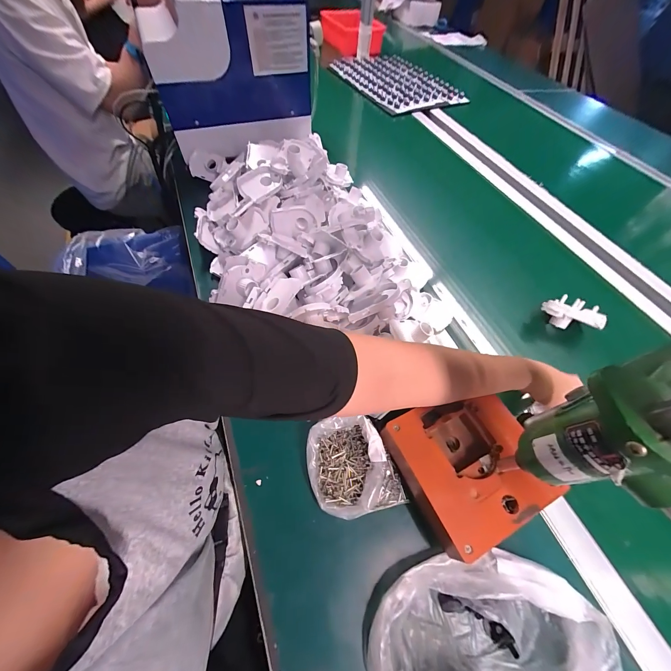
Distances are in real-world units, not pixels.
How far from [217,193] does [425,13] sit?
1.52m

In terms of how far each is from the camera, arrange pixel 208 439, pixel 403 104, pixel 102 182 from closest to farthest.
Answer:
pixel 208 439 < pixel 102 182 < pixel 403 104

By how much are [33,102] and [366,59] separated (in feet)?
3.52

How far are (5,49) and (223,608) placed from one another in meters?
1.09

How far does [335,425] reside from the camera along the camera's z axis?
365 mm

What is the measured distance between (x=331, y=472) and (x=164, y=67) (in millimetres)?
746

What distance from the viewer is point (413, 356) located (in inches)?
11.18

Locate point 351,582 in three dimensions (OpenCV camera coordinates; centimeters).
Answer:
(1.7, 27.3, 31.5)

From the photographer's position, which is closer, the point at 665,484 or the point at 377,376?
the point at 665,484

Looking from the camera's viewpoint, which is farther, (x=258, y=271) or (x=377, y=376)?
(x=258, y=271)

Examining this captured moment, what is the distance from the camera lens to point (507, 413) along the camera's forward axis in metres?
0.36

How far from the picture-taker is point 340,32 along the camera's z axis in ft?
3.46

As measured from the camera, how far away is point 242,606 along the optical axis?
0.46 meters

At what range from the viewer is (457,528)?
0.966 feet

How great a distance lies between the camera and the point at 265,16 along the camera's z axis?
0.51 meters

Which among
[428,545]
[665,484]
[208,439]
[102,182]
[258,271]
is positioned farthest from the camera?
[102,182]

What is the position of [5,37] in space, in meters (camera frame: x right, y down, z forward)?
(-0.659, -0.595, 0.570)

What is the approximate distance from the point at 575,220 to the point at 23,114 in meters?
1.41

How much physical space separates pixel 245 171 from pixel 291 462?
0.53 metres

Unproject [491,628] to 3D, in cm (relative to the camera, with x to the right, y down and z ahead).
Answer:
(16.7, 31.4, 30.5)

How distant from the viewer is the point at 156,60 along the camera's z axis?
0.52 metres

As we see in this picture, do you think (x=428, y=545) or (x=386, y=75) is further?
(x=386, y=75)

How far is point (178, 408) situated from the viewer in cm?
19.5
